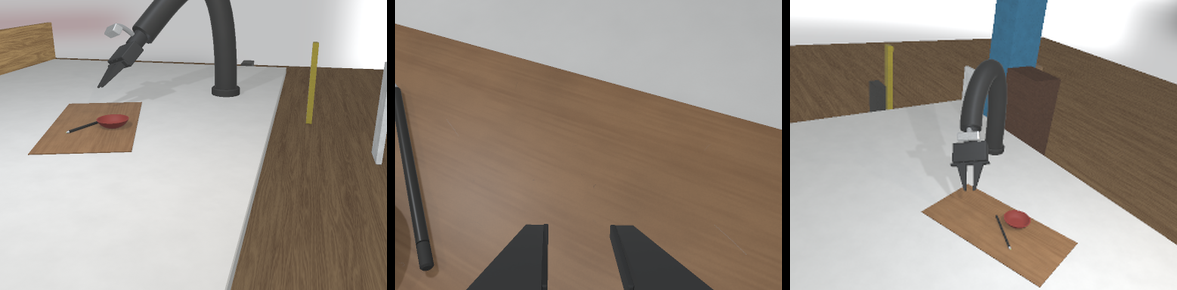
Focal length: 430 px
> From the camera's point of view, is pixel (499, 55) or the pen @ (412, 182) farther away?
Pixel (499, 55)
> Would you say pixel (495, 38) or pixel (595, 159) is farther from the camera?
Pixel (495, 38)
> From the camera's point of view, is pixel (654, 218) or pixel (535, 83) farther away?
Pixel (535, 83)
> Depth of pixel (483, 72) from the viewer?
28.6 centimeters
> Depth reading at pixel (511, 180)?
23.6 centimeters
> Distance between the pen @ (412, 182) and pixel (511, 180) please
5.8 centimeters
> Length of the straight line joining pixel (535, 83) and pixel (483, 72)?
4.0 centimeters
